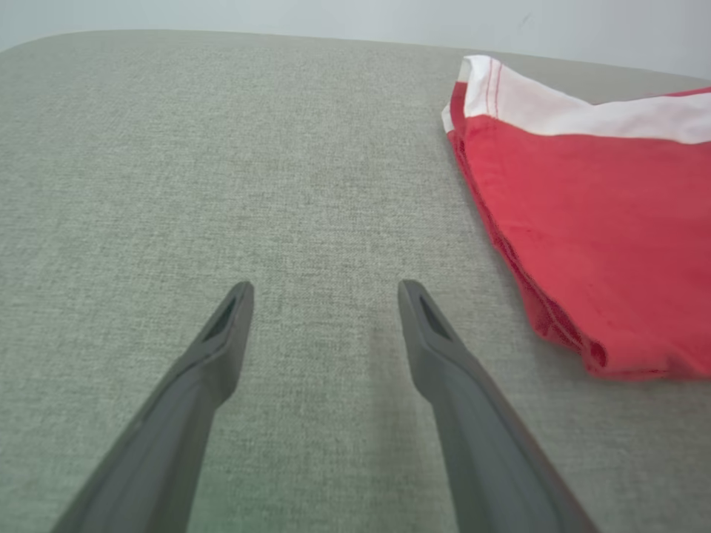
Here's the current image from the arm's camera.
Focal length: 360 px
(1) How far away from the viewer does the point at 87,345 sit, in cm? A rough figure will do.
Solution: About 11 centimetres.
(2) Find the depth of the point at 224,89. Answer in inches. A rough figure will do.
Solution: About 9 inches.
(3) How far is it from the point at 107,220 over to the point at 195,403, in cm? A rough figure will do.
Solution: About 12 centimetres.
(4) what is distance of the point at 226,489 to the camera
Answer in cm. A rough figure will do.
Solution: About 10 centimetres.
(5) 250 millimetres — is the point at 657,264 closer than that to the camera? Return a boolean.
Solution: True
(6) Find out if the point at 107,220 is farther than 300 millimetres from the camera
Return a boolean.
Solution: False
